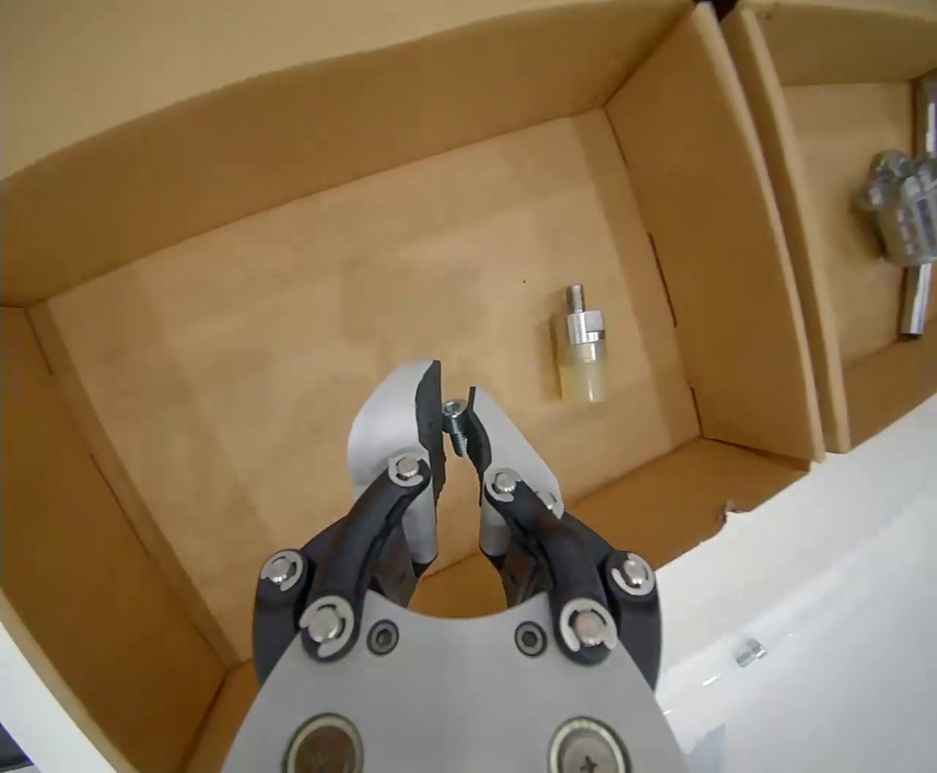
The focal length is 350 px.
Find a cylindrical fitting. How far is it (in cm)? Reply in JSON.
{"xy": [581, 356], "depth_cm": 17.5}
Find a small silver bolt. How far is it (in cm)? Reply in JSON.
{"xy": [455, 426], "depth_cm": 12.8}
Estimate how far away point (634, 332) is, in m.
0.198
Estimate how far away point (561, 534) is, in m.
0.076
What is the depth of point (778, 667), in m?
0.258
